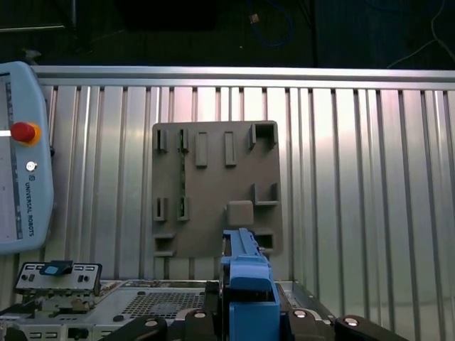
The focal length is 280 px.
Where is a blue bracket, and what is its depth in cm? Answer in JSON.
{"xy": [253, 320], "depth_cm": 11.0}
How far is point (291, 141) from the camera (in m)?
0.474
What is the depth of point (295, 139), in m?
0.474
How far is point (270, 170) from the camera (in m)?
0.459
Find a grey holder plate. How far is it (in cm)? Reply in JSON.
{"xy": [215, 177], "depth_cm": 45.3}
